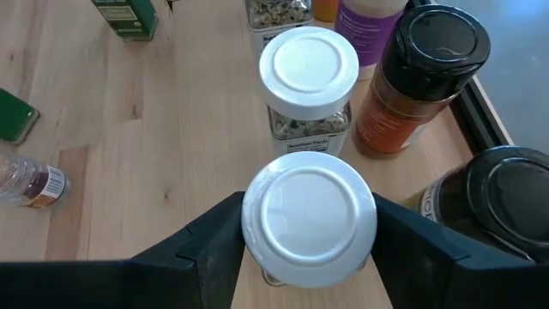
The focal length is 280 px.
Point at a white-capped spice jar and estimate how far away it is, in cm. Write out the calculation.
Pixel: (310, 217)
Edges: (309, 152), (309, 287)
Apparent size = 287 - 152 = 135 px
Physical size ≈ 4.3 cm
Distance from the camera = focal length * physical size / apparent size = 280 * 4.3 / 135 = 8.9 cm
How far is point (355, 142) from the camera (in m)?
0.220
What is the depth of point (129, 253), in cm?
24.3
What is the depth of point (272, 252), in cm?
8.6
